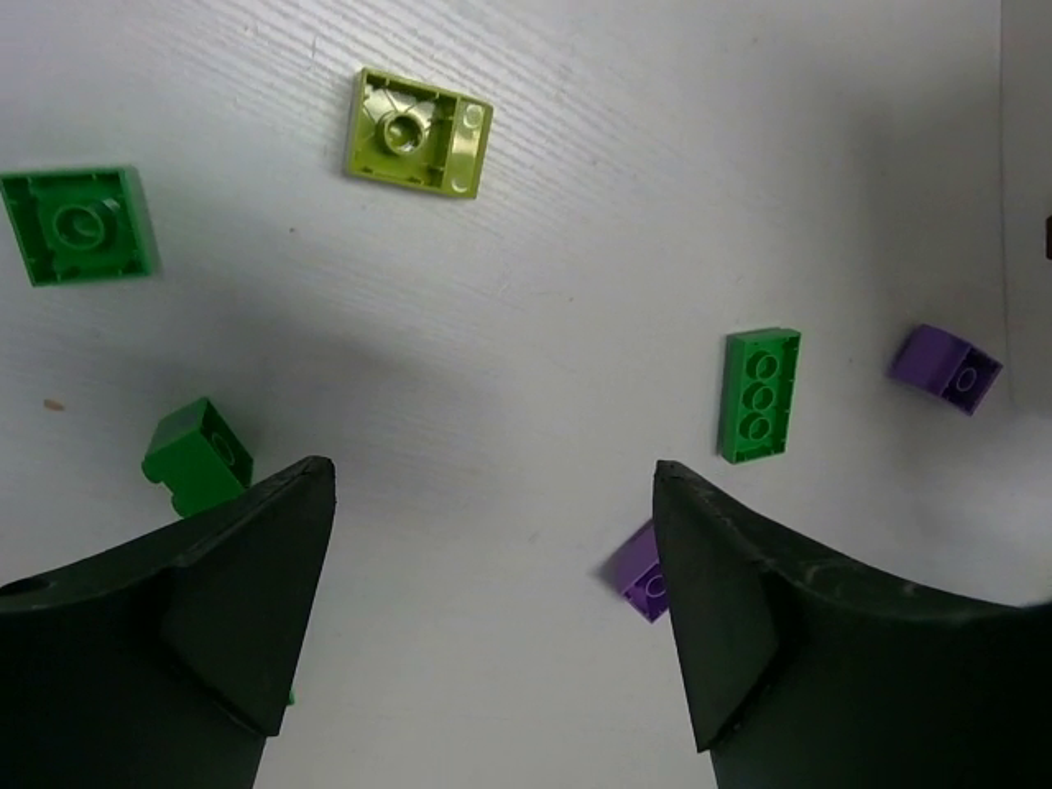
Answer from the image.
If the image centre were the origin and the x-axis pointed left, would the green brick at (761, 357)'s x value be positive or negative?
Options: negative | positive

negative

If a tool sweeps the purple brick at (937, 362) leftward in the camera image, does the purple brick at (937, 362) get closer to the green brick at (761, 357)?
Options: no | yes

yes

